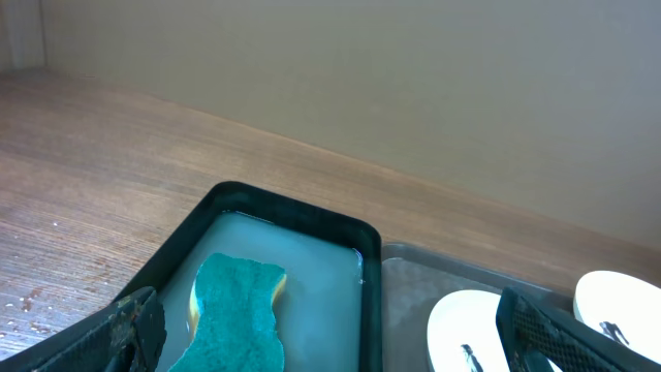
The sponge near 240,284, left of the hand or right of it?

left

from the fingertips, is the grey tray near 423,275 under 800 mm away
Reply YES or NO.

YES

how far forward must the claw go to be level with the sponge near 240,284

about 135 mm

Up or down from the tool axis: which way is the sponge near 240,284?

down

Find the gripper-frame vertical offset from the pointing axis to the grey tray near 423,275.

down 190 mm

